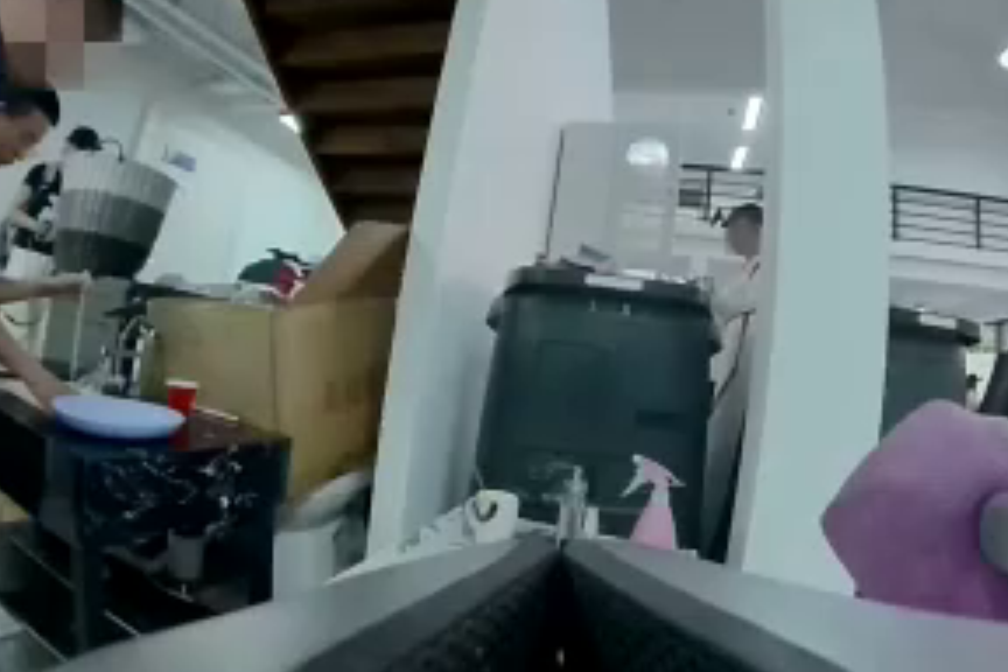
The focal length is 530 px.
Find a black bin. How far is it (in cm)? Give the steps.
Pixel: (593, 383)
Endpoints: (486, 388), (709, 412)
Apparent size = √((709 − 486)² + (412 − 388)²) = 224 px
Real size ≈ 55.0 cm
Depth = focal length × real size / apparent size = 530 × 55.0 / 224 = 130.1 cm
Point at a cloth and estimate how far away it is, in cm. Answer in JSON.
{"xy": [936, 512], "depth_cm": 14.4}
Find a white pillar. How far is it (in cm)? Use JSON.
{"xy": [789, 229], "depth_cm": 95.0}
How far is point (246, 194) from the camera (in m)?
3.910
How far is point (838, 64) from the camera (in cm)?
97.7
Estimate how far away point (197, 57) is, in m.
3.059
